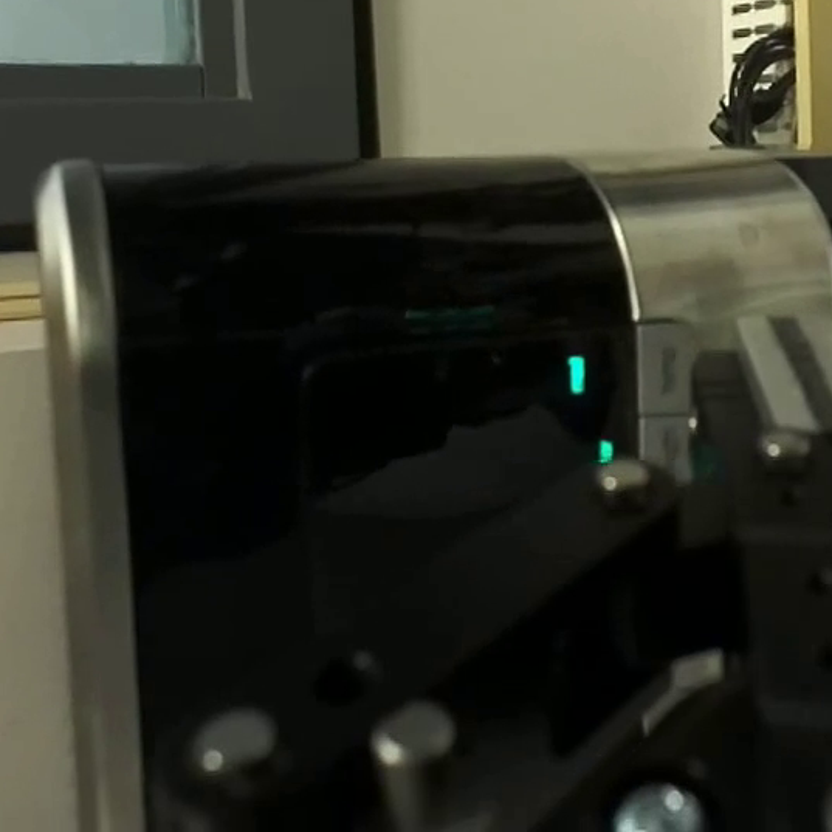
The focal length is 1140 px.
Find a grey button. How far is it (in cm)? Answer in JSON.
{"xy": [662, 333], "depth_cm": 19.5}
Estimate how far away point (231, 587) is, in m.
0.169
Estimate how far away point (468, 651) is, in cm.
9.3
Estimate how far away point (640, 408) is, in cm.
19.3
